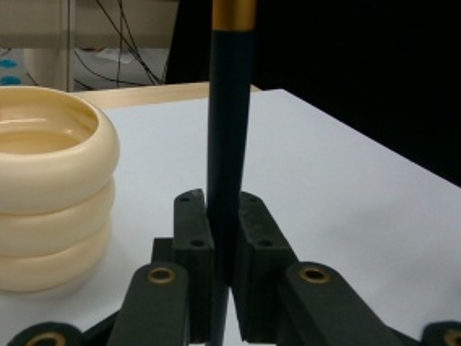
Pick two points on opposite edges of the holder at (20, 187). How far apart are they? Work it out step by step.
True span ~ 12.7 cm
Opposite edges: (19, 86), (19, 291)
Span in the image = 291 - 86 = 205 px
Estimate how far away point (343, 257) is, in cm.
31.2
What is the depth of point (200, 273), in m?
0.078
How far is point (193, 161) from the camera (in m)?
0.386
